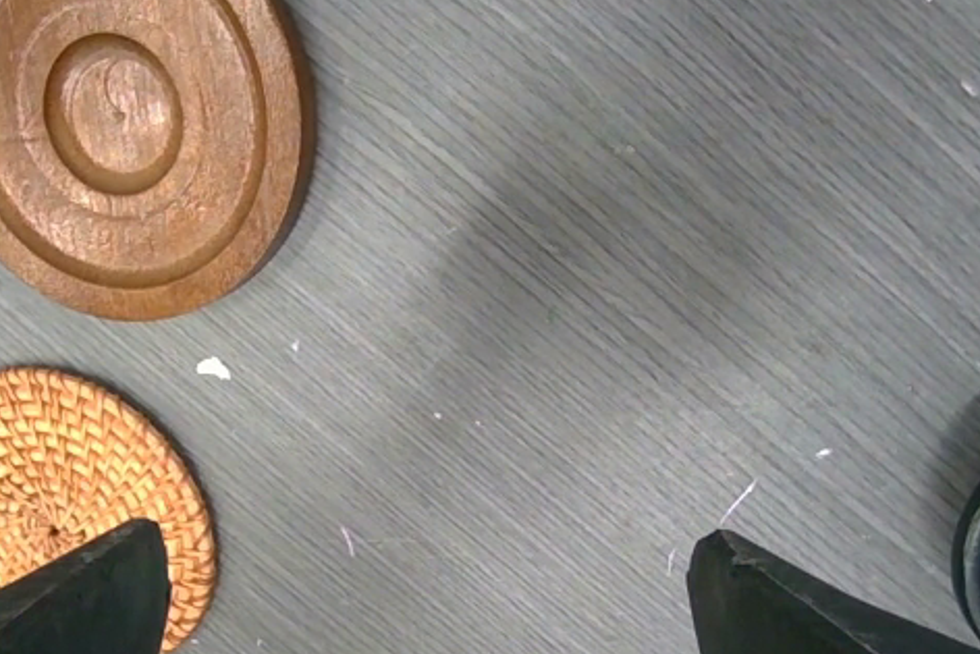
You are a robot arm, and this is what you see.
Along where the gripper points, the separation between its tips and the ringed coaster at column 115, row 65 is 145 mm.
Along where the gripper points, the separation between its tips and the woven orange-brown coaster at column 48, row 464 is 94 mm.
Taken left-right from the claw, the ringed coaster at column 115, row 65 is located 83 mm to the left.
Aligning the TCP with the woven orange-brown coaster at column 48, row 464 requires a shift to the left.
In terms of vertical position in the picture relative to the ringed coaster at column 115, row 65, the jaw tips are further down.
